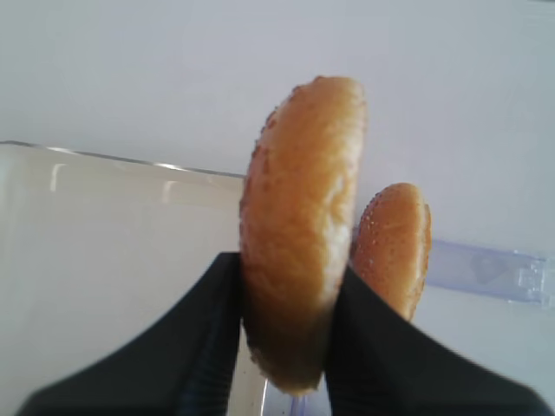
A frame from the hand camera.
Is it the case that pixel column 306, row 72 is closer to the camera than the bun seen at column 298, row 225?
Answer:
No.
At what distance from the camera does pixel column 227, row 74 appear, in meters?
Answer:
It's 0.340 m away.
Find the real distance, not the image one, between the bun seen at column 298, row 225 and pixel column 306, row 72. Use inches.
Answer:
Approximately 10.6 in.
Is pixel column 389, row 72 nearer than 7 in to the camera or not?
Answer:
No.
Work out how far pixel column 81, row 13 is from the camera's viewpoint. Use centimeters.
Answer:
That's 35.1 cm.
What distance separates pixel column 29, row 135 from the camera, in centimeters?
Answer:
It's about 34.6 cm away.
